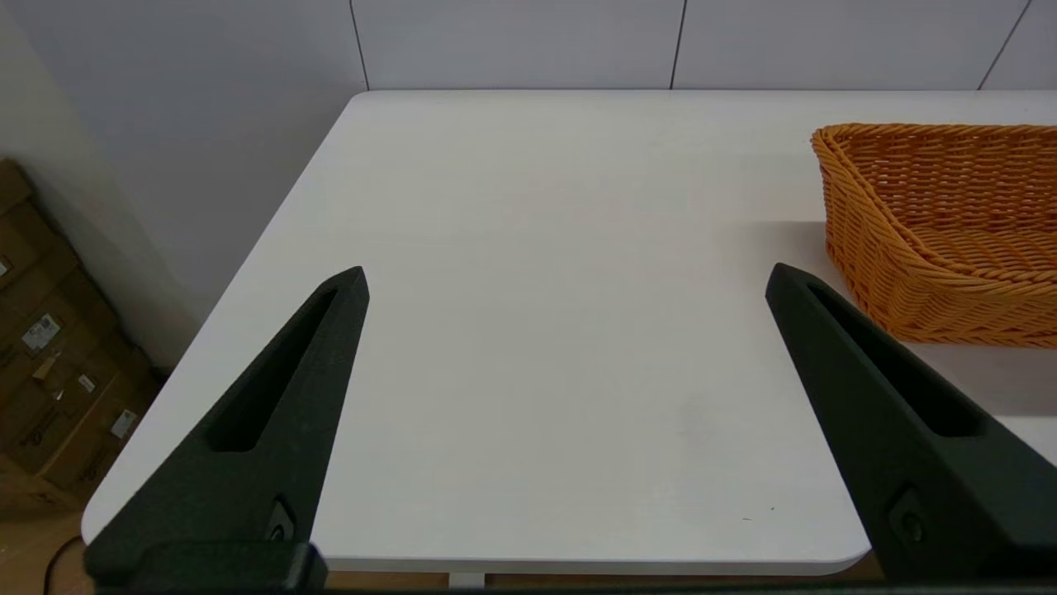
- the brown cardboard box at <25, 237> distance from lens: 86 cm.
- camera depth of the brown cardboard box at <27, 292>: 86 cm.
